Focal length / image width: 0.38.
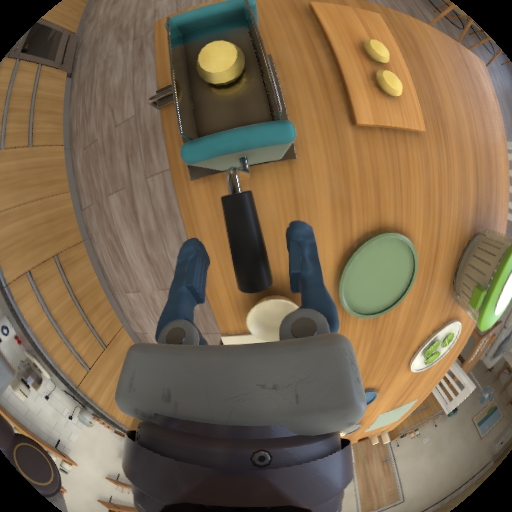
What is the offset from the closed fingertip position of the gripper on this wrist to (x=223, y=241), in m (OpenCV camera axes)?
(-0.048, -0.017, 0.200)

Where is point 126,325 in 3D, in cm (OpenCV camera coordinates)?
(-121.3, 65.1, 145.0)

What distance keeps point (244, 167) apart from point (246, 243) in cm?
10.3

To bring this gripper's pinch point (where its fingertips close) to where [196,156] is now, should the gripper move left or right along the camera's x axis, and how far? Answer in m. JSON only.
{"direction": "left", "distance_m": 0.042}

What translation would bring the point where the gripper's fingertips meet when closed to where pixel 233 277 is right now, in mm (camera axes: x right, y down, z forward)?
(-34, 46, 225)

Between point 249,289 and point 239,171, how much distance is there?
69 mm

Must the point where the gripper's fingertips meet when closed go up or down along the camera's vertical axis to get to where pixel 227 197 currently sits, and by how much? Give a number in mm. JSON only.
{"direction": "up", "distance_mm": 23}

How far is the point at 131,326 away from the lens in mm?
1490

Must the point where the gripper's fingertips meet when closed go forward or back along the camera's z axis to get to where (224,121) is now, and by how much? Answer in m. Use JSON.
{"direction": "forward", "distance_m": 0.023}

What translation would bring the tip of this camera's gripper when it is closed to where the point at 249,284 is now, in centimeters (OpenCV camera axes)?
(0.3, 2.4, -1.1)

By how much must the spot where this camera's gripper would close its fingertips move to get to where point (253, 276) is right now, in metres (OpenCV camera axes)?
(0.005, 0.019, -0.013)

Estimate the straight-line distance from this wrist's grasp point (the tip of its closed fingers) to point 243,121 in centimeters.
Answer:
11.6

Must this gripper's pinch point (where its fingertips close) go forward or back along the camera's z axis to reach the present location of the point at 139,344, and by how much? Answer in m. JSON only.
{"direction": "back", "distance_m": 0.071}

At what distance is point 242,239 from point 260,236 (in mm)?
11

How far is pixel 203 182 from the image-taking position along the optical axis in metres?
0.287

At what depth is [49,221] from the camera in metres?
0.741

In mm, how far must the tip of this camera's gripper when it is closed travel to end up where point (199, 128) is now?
123

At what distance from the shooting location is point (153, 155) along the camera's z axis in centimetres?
94.0

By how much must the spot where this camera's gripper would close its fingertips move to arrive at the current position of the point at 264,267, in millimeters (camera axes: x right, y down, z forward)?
(11, 14, -11)

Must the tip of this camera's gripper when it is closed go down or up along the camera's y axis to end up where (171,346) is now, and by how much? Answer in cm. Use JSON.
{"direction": "down", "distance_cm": 3.5}
